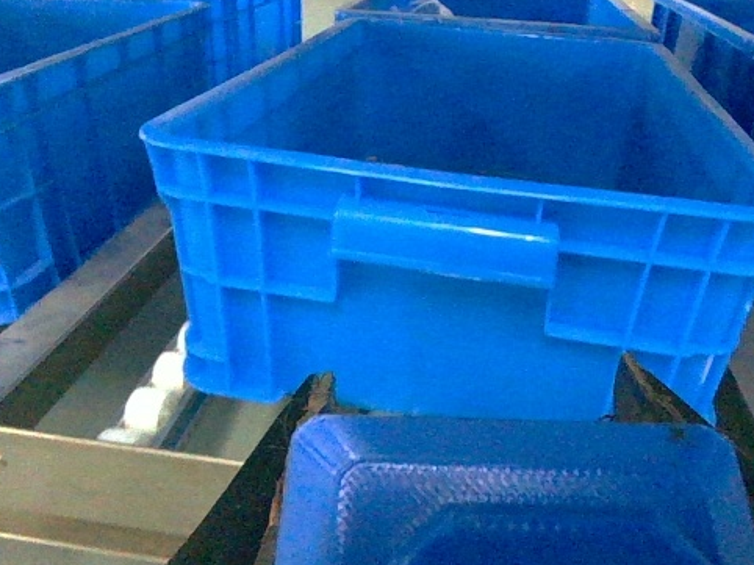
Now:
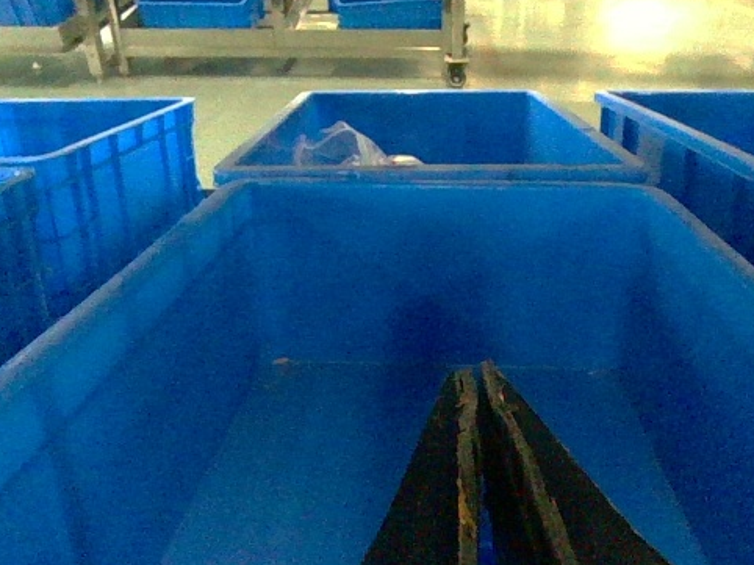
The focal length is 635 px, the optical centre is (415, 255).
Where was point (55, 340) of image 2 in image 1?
[265, 68]
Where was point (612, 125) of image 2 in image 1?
[660, 19]
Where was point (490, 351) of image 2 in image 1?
[521, 166]
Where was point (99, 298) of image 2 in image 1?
[282, 57]
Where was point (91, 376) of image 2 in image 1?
[278, 98]
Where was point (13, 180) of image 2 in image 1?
[194, 8]
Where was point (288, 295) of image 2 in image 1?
[380, 110]
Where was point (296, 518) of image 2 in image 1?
hidden
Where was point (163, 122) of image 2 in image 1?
out of view
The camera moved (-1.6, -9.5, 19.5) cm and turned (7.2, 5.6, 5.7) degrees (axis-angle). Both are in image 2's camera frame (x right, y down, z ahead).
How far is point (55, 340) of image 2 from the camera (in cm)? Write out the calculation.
Same point in image 1: (265, 68)
Lens distortion: small
Without the rotation = (265, 68) rotated by (-7.2, -5.6, -5.7) degrees = (189, 167)
Disparity in y = 167 - 340 = -173 px
Pixels from centre = 167 - 255 = -88 px
Depth = (focal length * move down - pixels from centre * move ahead) / disparity = (635 * (-9.5) - (-88) * 19.5) / (-173) = (-6032.5 - (-1716)) / (-173) = -4316.5 / (-173) = 25.0 cm
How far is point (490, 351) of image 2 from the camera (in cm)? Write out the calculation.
Same point in image 1: (521, 166)
Lens distortion: small
Without the rotation = (521, 166) rotated by (-7.2, -5.6, -5.7) degrees = (452, 240)
Disparity in y = 240 - 351 = -111 px
Pixels from centre = 240 - 255 = -15 px
Depth = (focal length * move down - pixels from centre * move ahead) / disparity = (635 * (-9.5) - (-15) * 19.5) / (-111) = (-6032.5 - (-292.5)) / (-111) = -5740 / (-111) = 51.7 cm
